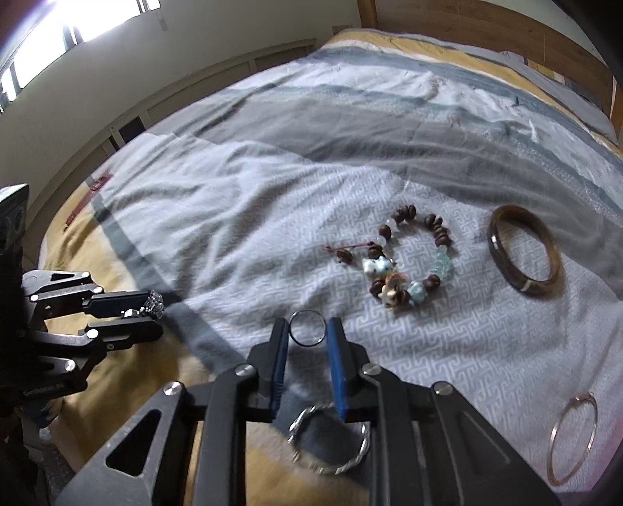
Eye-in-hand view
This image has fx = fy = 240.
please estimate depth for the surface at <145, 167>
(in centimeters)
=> 30.2
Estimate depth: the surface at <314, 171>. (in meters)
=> 0.208
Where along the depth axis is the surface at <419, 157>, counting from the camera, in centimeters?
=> 20.1
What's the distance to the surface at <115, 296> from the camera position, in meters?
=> 0.126
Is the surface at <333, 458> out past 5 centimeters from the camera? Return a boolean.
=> true
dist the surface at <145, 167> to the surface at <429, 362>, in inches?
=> 17.2
